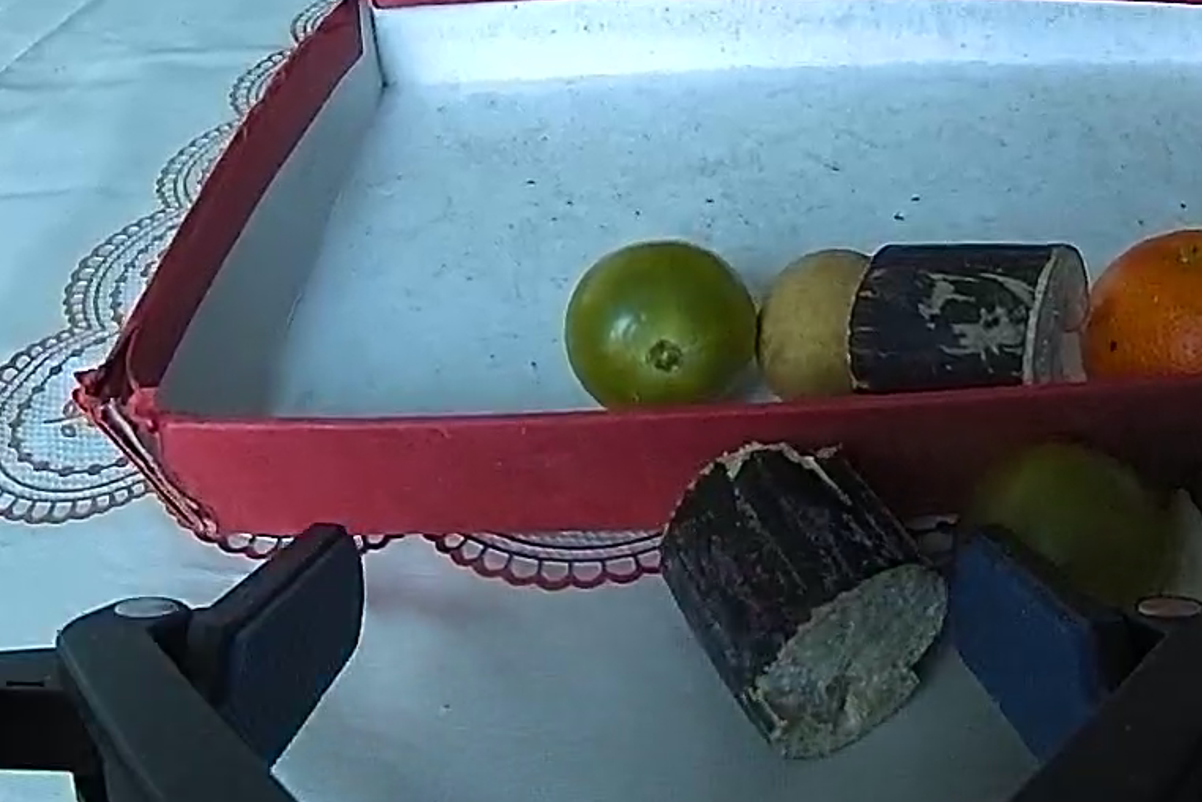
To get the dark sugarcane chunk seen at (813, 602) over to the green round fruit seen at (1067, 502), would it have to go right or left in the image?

right

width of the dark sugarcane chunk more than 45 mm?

no

